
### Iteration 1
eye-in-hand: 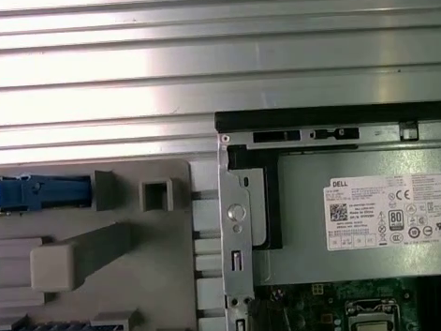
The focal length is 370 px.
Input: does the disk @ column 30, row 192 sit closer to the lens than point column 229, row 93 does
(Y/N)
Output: Y
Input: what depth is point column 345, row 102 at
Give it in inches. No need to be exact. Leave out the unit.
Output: 15

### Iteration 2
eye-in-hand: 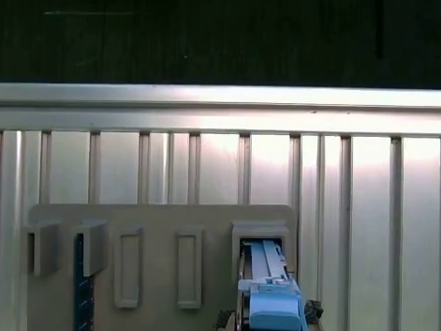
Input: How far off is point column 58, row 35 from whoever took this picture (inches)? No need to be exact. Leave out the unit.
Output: 44
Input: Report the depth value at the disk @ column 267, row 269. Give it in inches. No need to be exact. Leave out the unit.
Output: 8
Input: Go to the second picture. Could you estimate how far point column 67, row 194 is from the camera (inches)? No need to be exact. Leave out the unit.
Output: 12
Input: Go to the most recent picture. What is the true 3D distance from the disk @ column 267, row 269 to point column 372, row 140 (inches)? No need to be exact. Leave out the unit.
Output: 6

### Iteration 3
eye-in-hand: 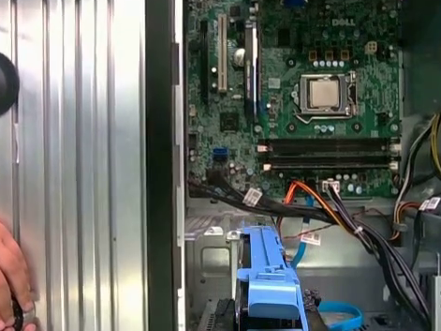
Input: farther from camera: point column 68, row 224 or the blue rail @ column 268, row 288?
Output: point column 68, row 224
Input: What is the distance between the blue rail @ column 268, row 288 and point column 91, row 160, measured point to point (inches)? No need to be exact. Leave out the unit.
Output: 15
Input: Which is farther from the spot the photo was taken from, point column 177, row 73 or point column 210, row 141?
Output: point column 210, row 141
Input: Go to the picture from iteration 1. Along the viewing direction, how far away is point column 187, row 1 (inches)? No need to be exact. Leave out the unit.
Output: 15
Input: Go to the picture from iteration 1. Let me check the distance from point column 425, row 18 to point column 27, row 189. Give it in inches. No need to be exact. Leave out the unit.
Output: 16
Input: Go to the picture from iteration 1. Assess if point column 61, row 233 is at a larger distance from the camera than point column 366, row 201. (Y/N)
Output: Y
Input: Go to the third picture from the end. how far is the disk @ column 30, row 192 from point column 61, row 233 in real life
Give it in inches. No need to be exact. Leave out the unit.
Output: 5
